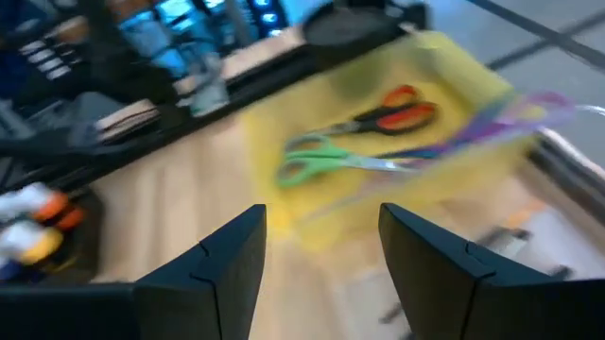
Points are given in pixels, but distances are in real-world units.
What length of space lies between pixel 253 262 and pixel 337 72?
0.33m

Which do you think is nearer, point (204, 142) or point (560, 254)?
point (560, 254)

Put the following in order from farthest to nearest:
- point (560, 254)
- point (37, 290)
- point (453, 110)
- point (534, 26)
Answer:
point (534, 26)
point (453, 110)
point (560, 254)
point (37, 290)

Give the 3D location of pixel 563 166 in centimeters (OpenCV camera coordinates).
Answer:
(23.2, -0.1, 26.9)

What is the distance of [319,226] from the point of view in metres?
0.27

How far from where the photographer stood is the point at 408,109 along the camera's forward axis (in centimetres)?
37.3

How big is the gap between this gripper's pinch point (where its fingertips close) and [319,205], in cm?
23.3

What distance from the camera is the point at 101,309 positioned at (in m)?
0.04

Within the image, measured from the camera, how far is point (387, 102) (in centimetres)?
39.2

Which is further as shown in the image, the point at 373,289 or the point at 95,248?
the point at 95,248

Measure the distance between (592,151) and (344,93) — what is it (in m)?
0.25

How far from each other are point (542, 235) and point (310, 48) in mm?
307

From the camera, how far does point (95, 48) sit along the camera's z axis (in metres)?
0.39

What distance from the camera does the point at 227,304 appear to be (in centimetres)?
6.7

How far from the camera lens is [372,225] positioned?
30.6cm

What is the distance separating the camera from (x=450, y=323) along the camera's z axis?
0.07 m

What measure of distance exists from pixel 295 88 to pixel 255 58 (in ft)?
0.76

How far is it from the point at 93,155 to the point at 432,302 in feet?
1.76

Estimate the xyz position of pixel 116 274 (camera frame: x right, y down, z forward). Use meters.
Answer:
(-0.228, 0.132, 0.377)

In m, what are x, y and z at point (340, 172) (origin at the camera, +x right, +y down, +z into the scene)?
(0.046, 0.005, 0.357)

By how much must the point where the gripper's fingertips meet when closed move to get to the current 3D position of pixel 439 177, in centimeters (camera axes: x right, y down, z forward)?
(10.9, -1.1, 15.6)

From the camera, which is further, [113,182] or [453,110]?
[113,182]

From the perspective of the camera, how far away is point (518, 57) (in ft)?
5.05

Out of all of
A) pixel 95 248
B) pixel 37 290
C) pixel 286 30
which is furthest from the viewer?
pixel 286 30

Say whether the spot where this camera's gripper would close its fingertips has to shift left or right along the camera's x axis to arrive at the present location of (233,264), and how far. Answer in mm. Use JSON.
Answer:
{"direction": "left", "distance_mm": 26}

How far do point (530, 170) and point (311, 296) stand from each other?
24.0cm

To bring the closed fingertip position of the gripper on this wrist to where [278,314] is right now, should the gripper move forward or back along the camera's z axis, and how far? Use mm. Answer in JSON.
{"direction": "forward", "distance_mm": 178}
